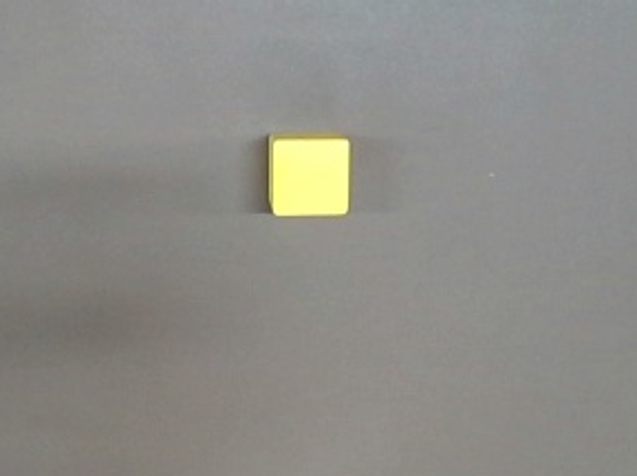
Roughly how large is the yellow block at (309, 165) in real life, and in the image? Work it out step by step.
True size ≈ 5.1 cm
Opposite edges: (309, 135), (309, 214)
Size in pixels = 214 − 135 = 79 px
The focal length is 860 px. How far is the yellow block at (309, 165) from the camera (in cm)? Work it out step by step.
Distance = focal length × true size / size in pixels = 860 × 5.1 / 79 = 55.5 cm
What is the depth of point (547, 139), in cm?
59.1
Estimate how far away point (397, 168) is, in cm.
59.6
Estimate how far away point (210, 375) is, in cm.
63.3
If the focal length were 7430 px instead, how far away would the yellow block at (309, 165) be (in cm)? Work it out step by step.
Distance = focal length × true size / size in pixels = 7430 × 5.1 / 79 = 479.7 cm
